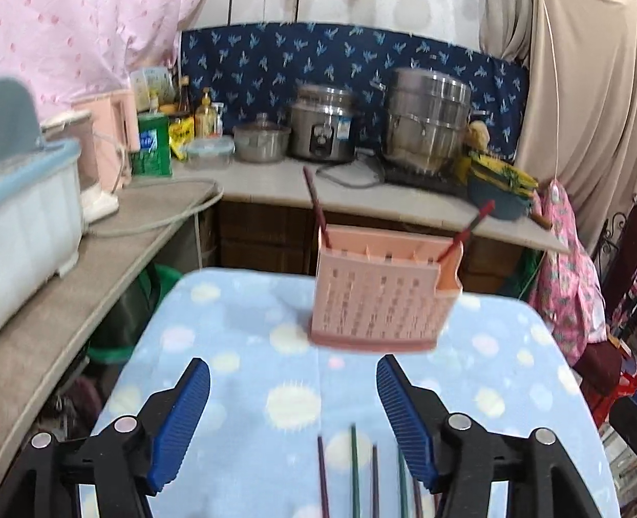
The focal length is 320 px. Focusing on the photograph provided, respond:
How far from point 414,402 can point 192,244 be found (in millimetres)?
791

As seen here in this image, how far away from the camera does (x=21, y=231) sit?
0.809 feet

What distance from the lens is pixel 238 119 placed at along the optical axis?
1229 millimetres

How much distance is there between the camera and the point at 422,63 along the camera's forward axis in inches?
40.19

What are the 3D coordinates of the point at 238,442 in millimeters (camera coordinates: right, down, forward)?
(-79, 188, 276)

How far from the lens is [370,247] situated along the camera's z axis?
0.40 meters

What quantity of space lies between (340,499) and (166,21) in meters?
1.37

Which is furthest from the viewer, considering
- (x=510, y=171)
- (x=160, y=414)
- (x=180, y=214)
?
(x=510, y=171)

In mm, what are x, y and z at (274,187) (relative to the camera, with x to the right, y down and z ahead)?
(-111, -184, 793)

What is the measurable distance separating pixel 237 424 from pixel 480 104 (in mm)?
1349

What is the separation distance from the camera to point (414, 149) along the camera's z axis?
88.1 centimetres

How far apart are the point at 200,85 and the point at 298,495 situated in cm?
139.7

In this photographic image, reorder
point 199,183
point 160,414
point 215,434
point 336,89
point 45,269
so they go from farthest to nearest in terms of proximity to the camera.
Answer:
point 336,89
point 199,183
point 45,269
point 215,434
point 160,414

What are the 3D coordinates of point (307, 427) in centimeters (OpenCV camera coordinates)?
(-0.9, 17.9, 30.3)

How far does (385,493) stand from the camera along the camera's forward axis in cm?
24.2

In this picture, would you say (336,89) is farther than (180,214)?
Yes

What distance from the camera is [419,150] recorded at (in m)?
0.88

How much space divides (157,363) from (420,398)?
1.176 feet

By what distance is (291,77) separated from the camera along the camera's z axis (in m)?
1.10

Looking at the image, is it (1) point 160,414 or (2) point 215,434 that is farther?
(2) point 215,434

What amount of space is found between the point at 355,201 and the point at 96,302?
24.25 inches

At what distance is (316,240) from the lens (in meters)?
0.92

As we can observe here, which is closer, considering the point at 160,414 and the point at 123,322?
the point at 160,414
